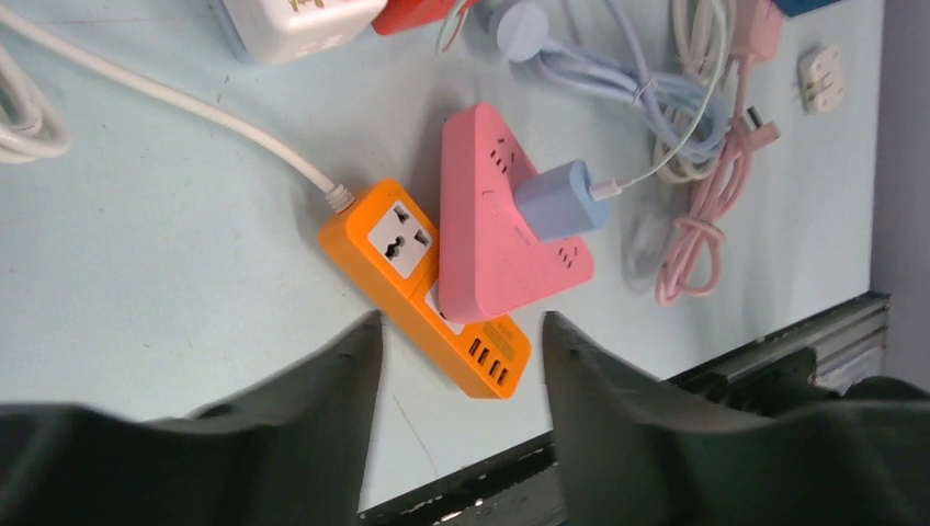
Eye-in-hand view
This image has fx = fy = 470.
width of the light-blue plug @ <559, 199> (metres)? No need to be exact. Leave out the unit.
0.04
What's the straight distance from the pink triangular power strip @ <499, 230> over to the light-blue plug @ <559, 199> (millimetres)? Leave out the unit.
40
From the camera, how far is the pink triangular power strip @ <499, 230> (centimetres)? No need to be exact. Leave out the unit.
28
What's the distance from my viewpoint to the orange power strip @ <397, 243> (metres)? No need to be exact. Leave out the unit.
0.27
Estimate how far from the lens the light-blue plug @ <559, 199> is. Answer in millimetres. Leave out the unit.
277
